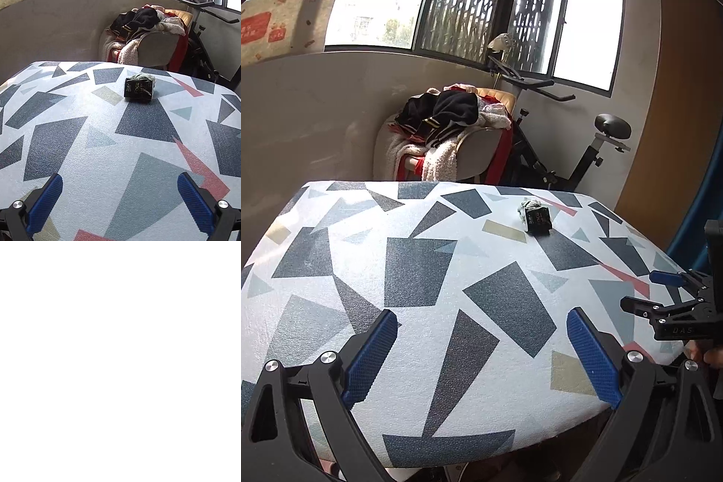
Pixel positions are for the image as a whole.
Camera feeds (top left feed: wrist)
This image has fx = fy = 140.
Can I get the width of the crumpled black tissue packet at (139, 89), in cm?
6.7
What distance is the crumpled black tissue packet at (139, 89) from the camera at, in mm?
310
